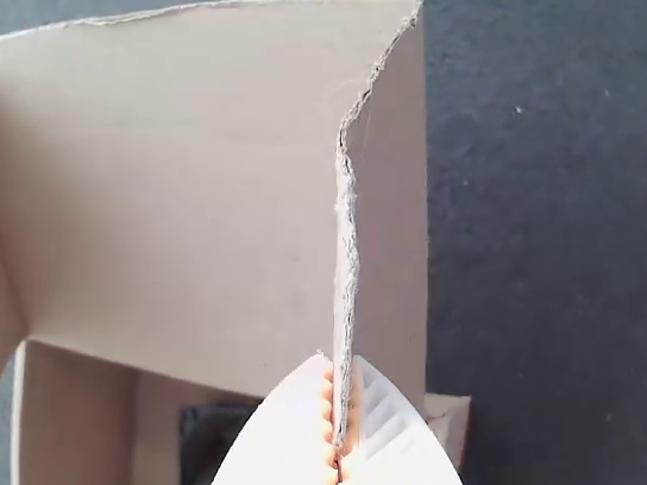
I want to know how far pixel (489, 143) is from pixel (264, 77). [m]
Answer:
0.144
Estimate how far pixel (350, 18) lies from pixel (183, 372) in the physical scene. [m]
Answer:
0.126
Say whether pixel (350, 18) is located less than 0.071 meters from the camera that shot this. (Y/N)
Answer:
N
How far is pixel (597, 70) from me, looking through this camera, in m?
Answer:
0.281
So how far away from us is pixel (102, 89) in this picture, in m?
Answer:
0.197
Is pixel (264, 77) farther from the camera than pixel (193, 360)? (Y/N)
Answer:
N
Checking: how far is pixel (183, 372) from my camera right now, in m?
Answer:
0.214
